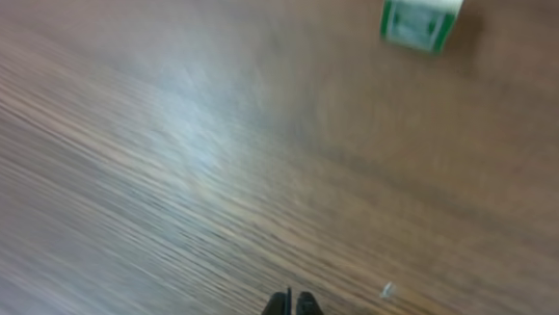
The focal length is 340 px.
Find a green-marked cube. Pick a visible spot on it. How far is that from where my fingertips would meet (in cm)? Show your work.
Where the fingertips would meet: pixel (292, 308), depth ≈ 9.5 cm
Green-marked cube: pixel (417, 18), depth ≈ 14.4 cm
Forward = object depth - fingertip depth = 14.4 - 9.5 = 4.9 cm
Right of the fingertips ≈ 5.4 cm
Down from the fingertips ≈ -10.6 cm
Straight-line distance = √(forward² + right² + down²) = √(4.9² + 5.4² + (-10.6)²) = 12.9 cm
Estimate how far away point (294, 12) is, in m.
0.174
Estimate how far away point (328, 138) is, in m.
0.156
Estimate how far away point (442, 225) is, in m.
0.141
